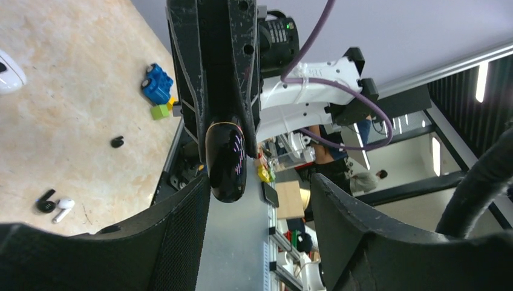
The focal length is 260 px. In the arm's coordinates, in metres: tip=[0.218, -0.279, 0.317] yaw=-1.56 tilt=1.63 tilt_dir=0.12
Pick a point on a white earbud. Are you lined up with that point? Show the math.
White earbud: at (66, 203)
Spot straight below the gripper: (245, 184)
Offset right in the picture ≈ 0.023 m, after correcting for the viewing angle (in raw pixels, the point is left of the landing spot)
Offset up in the picture ≈ 0.095 m, after correcting for the viewing angle (in raw pixels, the point is below the landing spot)
Picture right, in the arm's axes = (cos(yaw), sin(yaw)) = (cos(-1.56), sin(-1.56)) = (0.011, -1.000)
Picture up, in the arm's axes = (-sin(yaw), cos(yaw)) = (1.000, 0.011)
Move = offset right * picture right + offset up * picture up = 0.023 * (0.011, -1.000) + 0.095 * (1.000, 0.011) = (0.095, -0.022) m
New position = tip + move = (0.218, -0.279) + (0.095, -0.022) = (0.313, -0.301) m
Length of the move = sqrt(0.095^2 + (-0.022)^2) = 0.098 m
Lined up (within 0.02 m)? 0.098 >= 0.02, so no
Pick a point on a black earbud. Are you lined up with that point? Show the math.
Black earbud: at (45, 205)
Spot straight below the gripper: (245, 184)
Offset right in the picture ≈ 0.005 m, after correcting for the viewing angle (in raw pixels, the point is left of the landing spot)
Offset up in the picture ≈ 0.081 m, after correcting for the viewing angle (in raw pixels, the point is below the landing spot)
Picture right, in the arm's axes = (cos(yaw), sin(yaw)) = (cos(-1.56), sin(-1.56)) = (0.011, -1.000)
Picture up, in the arm's axes = (-sin(yaw), cos(yaw)) = (1.000, 0.011)
Move = offset right * picture right + offset up * picture up = 0.005 * (0.011, -1.000) + 0.081 * (1.000, 0.011) = (0.081, -0.004) m
New position = tip + move = (0.218, -0.279) + (0.081, -0.004) = (0.299, -0.283) m
Length of the move = sqrt(0.081^2 + (-0.004)^2) = 0.081 m
Lined up (within 0.02 m)? 0.081 >= 0.02, so no
